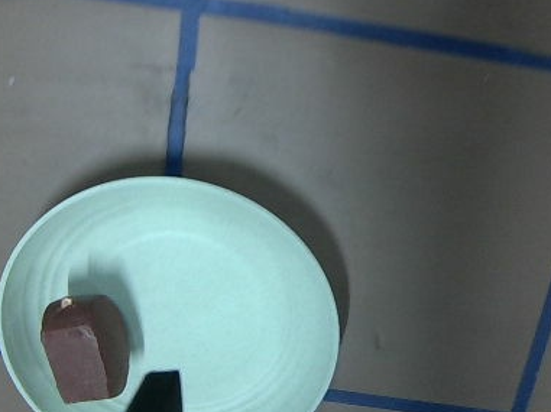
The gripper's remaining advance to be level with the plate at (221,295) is 24.1 cm.
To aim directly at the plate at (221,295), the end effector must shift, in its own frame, down.
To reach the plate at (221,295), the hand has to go left.
